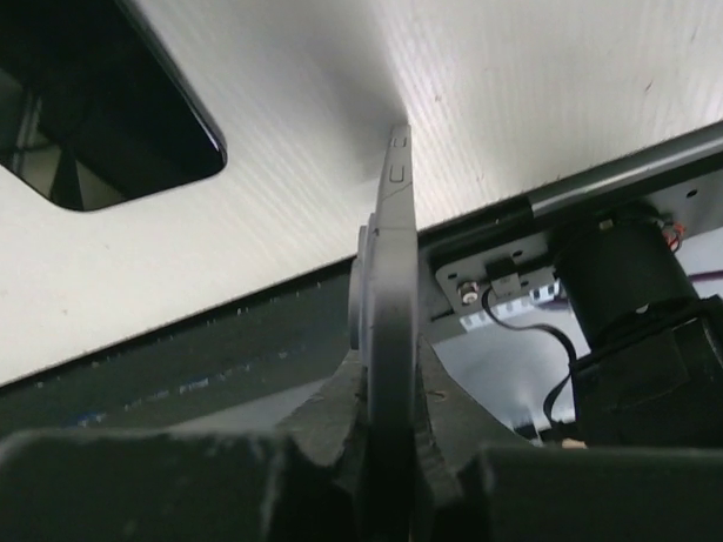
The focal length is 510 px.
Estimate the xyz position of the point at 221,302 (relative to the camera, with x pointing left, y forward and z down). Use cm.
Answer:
(7.8, 29.1, 1.8)

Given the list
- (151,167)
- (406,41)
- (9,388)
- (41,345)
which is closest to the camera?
(406,41)

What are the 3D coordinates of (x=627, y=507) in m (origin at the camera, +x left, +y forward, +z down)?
(-0.016, 0.030, 0.015)

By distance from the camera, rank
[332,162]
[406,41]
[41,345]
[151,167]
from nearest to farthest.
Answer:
[406,41]
[151,167]
[332,162]
[41,345]

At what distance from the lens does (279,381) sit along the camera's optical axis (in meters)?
0.401

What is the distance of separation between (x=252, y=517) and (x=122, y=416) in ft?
1.390

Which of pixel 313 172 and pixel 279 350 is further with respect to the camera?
pixel 279 350

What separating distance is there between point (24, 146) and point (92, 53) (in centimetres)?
4.6

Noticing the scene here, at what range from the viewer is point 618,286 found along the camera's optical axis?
0.826 feet

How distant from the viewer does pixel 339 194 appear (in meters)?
0.229

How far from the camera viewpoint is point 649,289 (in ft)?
0.800

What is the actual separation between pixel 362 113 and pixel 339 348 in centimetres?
21.1

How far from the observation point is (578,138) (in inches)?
8.75

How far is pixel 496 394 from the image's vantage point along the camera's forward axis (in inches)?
20.57

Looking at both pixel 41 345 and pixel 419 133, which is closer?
pixel 419 133

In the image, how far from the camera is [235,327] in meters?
0.318

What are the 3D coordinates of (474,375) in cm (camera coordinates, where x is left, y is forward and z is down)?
(-10.5, 46.2, 9.7)

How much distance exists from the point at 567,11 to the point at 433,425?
15.6 centimetres

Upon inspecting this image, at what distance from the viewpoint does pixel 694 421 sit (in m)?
0.212

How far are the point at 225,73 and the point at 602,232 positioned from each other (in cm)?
20.1

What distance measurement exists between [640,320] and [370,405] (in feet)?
0.723

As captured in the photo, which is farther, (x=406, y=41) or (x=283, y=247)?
(x=283, y=247)

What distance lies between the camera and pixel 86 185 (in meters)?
0.193
